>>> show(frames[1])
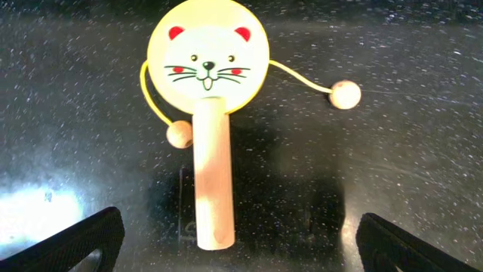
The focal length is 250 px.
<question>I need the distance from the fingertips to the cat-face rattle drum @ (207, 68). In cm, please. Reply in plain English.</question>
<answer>6.0 centimetres away.</answer>
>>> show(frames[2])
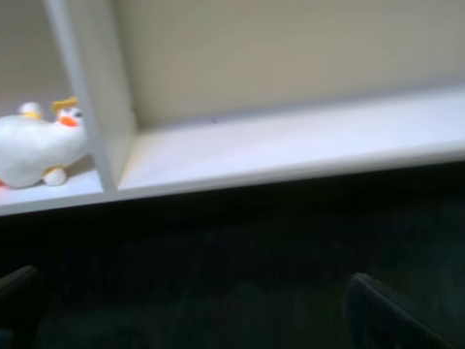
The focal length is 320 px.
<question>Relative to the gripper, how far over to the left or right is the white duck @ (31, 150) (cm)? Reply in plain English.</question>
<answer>That's 19.1 centimetres left.</answer>
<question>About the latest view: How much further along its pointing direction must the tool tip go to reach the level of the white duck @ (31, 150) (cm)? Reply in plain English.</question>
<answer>About 21.9 centimetres, forward only.</answer>
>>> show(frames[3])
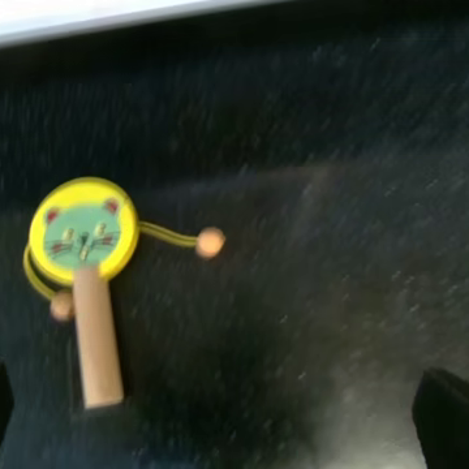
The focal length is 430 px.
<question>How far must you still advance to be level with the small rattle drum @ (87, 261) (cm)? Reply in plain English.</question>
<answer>About 8.8 centimetres.</answer>
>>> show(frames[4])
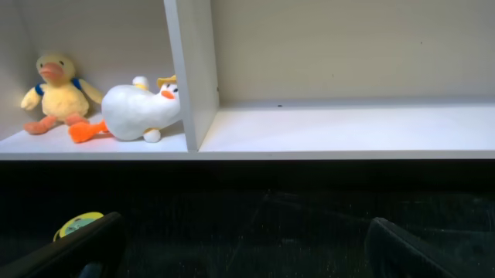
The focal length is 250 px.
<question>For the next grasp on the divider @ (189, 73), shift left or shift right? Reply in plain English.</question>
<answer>Left, that's it.</answer>
